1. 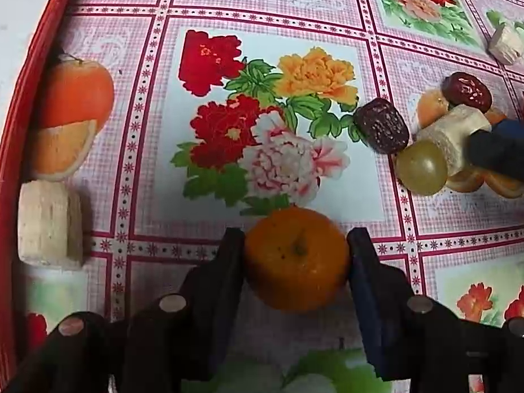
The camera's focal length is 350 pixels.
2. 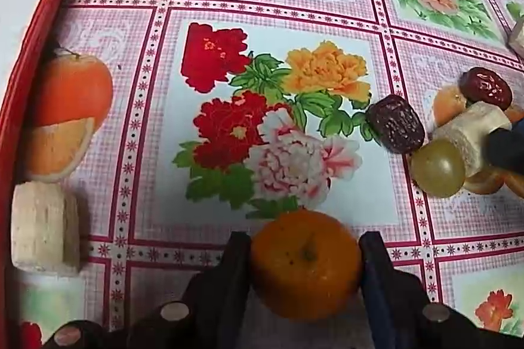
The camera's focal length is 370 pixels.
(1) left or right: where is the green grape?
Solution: right
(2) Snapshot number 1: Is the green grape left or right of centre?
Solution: right
